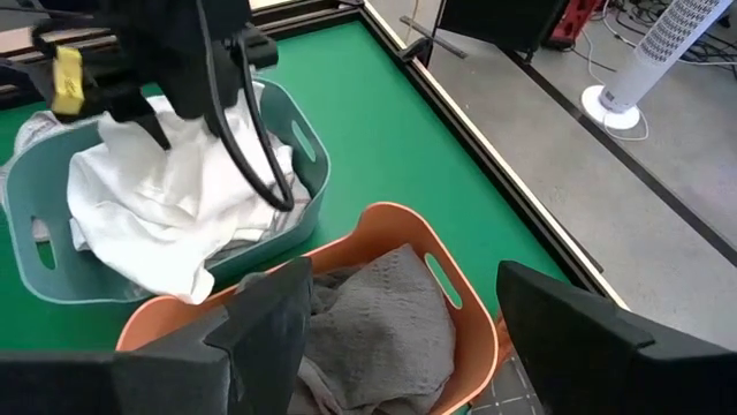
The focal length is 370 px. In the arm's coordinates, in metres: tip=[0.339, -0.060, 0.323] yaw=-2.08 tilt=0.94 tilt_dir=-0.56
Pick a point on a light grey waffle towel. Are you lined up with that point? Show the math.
Light grey waffle towel: at (377, 362)
Spot straight below the gripper: (366, 385)
Error right in the image ≈ 0.007 m
Error up in the image ≈ 0.016 m
Image right, in the arm's axes = (cos(yaw), sin(yaw)) = (cos(-2.08), sin(-2.08)) = (-0.487, -0.873)
Image up, in the arm's axes = (-sin(yaw), cos(yaw)) = (0.873, -0.487)
Move = error right * image right + error up * image up = 0.007 * (-0.487, -0.873) + 0.016 * (0.873, -0.487) = (0.011, -0.014) m
Goal = tip + move = (0.339, -0.060) + (0.011, -0.014) = (0.350, -0.074) m
Length of the move = sqrt(0.011^2 + (-0.014)^2) = 0.018 m
Lined up (within 0.02 m)? 0.018 < 0.02, so yes
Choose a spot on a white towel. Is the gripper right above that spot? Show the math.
White towel: at (162, 205)
Spot straight below the gripper: (366, 385)
Error right in the image ≈ -0.199 m
Error up in the image ≈ 0.153 m
Image right, in the arm's axes = (cos(yaw), sin(yaw)) = (cos(-2.08), sin(-2.08)) = (-0.487, -0.873)
Image up, in the arm's axes = (-sin(yaw), cos(yaw)) = (0.873, -0.487)
Move = error right * image right + error up * image up = -0.199 * (-0.487, -0.873) + 0.153 * (0.873, -0.487) = (0.230, 0.099) m
Goal = tip + move = (0.339, -0.060) + (0.230, 0.099) = (0.569, 0.039) m
Length of the move = sqrt(0.230^2 + 0.099^2) = 0.250 m
Lined up (within 0.02 m)? 0.250 >= 0.02, so no
